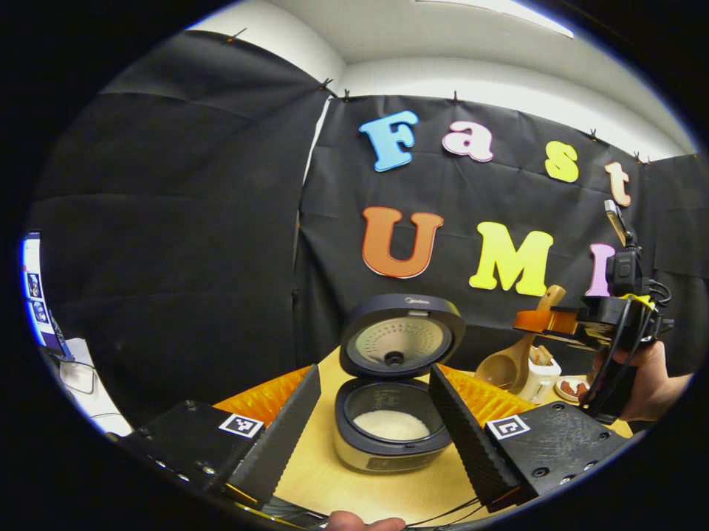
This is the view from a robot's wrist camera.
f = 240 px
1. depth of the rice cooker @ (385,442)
24 centimetres
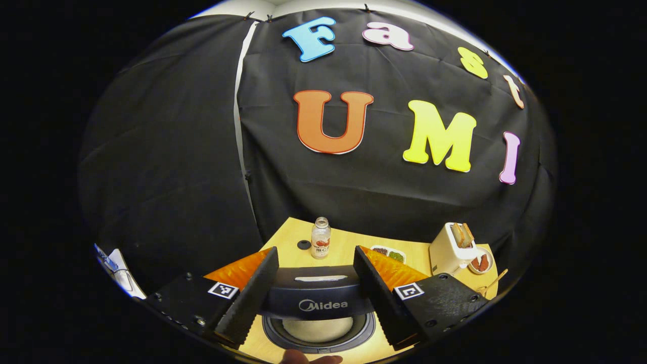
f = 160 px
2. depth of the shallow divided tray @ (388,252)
51 centimetres
